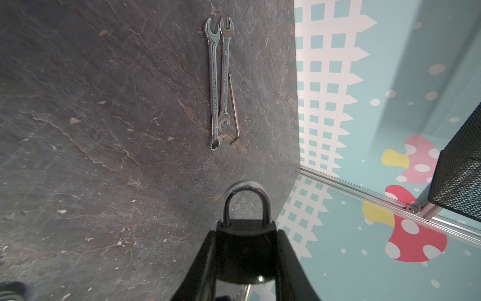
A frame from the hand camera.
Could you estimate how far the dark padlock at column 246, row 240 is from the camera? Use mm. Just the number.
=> 84
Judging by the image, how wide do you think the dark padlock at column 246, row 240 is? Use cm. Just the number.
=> 3.1
